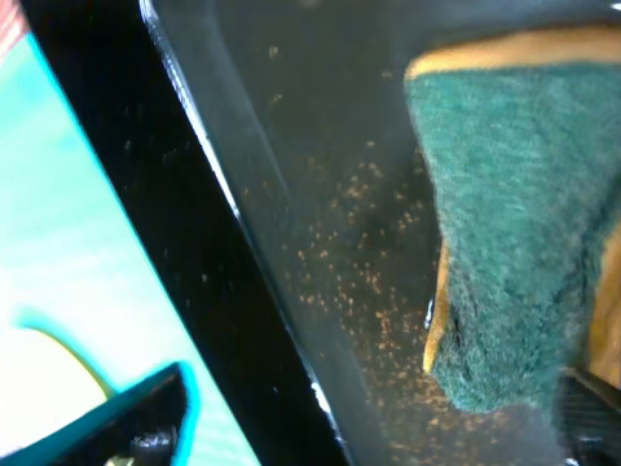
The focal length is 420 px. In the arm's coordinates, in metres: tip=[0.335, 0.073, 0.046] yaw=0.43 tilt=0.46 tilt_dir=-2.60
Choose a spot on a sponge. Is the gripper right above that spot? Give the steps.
Sponge: pixel (550, 110)
Going straight down, the gripper lands at: (425, 302)
Offset right in the picture ≈ 0.025 m
Offset up in the picture ≈ 0.059 m
Picture right, in the arm's axes = (cos(yaw), sin(yaw)) = (cos(0.43), sin(0.43)) = (0.909, 0.417)
Picture up, in the arm's axes = (-sin(yaw), cos(yaw)) = (-0.417, 0.909)
Move = offset right * picture right + offset up * picture up = 0.025 * (0.909, 0.417) + 0.059 * (-0.417, 0.909) = (-0.002, 0.064) m
Target = tip + move = (0.335, 0.073) + (-0.002, 0.064) = (0.333, 0.137) m
Distance to move = sqrt((-0.002)^2 + 0.064^2) = 0.064 m
Lined up (within 0.02 m)? 0.064 >= 0.02, so no
